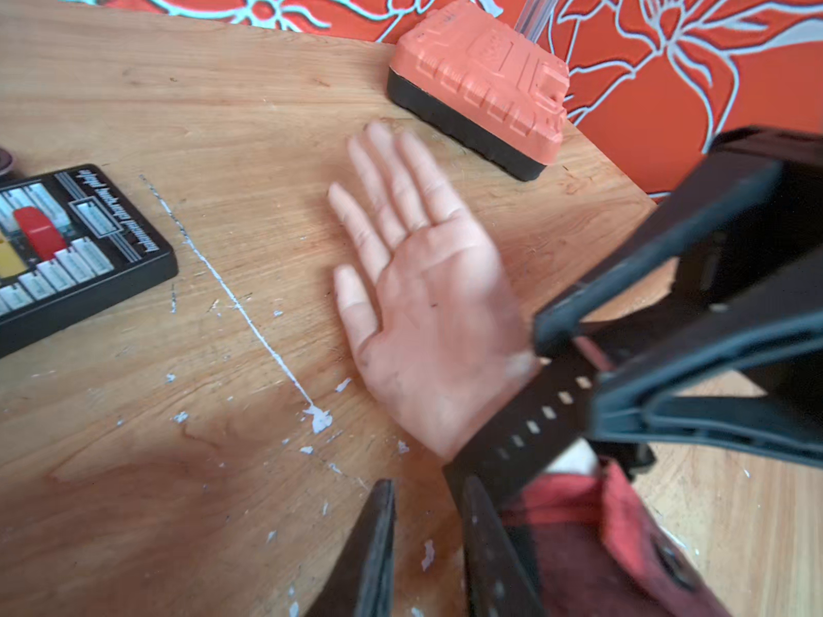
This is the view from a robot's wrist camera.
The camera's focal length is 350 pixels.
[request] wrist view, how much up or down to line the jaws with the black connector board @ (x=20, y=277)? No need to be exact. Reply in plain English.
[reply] It's 3 centimetres up.
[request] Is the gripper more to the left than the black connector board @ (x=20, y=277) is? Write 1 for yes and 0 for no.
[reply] 0
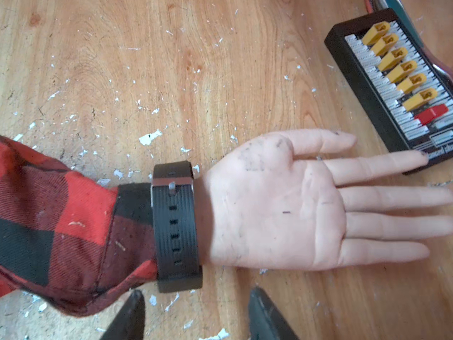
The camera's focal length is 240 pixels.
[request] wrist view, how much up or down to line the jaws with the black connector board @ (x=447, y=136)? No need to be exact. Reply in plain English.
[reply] It's 2 centimetres up.
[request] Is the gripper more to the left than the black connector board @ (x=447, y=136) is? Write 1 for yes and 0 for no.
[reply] 1
